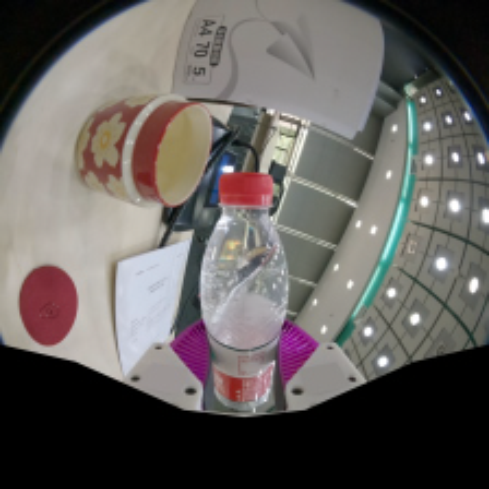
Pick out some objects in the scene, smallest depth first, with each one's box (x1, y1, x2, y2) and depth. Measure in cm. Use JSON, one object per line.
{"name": "red floral cup", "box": [76, 96, 212, 207], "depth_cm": 8.5}
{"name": "white paper ream", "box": [116, 240, 190, 375], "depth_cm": 27.7}

